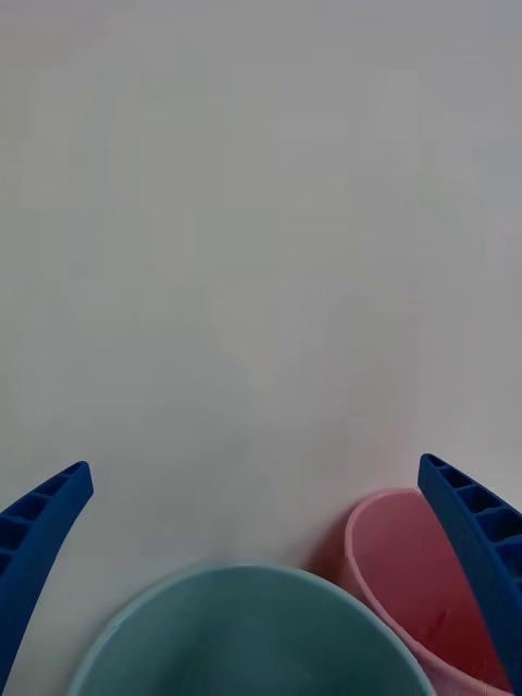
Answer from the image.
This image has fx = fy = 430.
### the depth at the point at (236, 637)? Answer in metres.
0.249 metres

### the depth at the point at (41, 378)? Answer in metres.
0.167 metres

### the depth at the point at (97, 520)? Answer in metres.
0.202 metres

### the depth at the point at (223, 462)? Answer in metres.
0.236 metres

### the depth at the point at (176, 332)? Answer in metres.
0.194 metres

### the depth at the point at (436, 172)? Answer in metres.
0.258 metres

